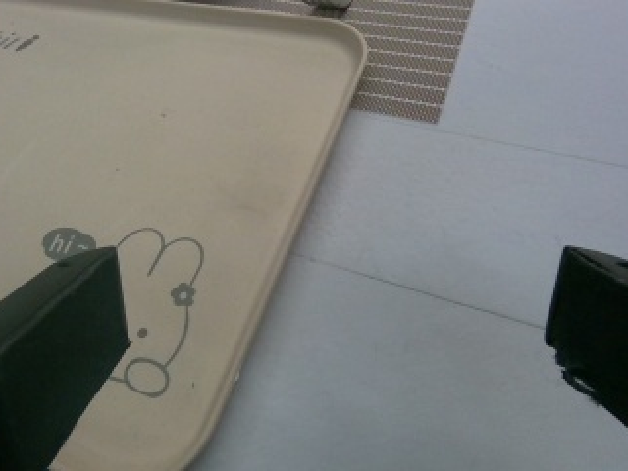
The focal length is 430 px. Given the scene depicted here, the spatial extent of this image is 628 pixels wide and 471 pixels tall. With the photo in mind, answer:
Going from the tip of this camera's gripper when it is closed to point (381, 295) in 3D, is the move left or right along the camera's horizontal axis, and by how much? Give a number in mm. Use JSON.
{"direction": "right", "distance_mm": 25}

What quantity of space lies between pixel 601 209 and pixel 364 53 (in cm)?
14.5

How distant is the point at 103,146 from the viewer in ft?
0.803

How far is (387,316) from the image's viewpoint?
18.3 cm

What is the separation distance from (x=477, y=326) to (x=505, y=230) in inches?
1.91

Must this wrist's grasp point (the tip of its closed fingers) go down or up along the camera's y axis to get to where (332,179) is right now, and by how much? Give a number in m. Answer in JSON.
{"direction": "up", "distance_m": 0.035}

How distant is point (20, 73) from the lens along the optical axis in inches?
11.29

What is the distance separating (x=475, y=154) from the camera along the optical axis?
220 mm

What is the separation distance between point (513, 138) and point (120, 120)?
0.222 m

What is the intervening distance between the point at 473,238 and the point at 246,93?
0.153m

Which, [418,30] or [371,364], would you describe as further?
[418,30]

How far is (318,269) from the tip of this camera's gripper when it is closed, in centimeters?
8.3

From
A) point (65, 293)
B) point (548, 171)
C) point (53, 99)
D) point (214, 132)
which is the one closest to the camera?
point (65, 293)

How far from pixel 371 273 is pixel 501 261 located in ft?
0.186

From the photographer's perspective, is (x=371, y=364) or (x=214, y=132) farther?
(x=214, y=132)

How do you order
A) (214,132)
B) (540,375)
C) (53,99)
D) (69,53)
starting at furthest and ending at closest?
(69,53) > (53,99) > (214,132) > (540,375)

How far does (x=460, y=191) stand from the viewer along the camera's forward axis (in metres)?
0.210

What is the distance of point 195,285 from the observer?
0.195 m

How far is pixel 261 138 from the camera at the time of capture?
0.770 ft

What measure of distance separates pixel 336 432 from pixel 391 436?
0.020 metres

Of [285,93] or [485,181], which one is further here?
[285,93]

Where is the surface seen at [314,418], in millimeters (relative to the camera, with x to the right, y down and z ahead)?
(0, 71, 165)

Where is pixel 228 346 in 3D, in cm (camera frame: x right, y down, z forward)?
(-3.6, 4.7, 18.0)

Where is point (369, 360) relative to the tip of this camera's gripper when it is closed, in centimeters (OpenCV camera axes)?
(1.9, 4.4, 6.2)

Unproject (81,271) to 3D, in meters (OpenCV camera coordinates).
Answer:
(-0.042, 0.007, 0.075)

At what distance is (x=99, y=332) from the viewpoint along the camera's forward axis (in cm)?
7.7

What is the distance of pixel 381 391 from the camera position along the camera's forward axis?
0.168 meters
